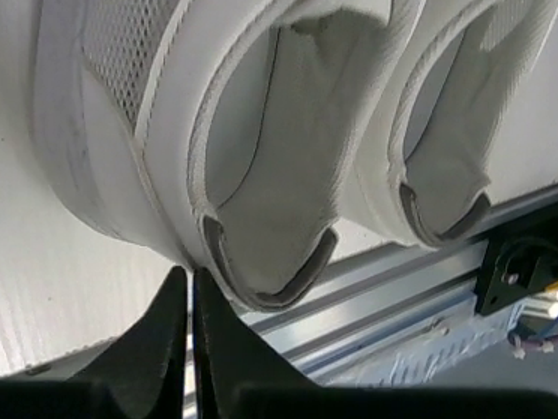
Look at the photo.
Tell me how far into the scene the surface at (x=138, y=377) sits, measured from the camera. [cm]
8.0 centimetres
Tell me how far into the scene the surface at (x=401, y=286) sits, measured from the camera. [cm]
35.5 centimetres
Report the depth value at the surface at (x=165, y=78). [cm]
12.5 centimetres
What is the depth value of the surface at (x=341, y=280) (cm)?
31.7 centimetres
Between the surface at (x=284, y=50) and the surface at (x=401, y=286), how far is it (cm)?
19.8 centimetres
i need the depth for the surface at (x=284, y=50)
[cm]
19.7 centimetres
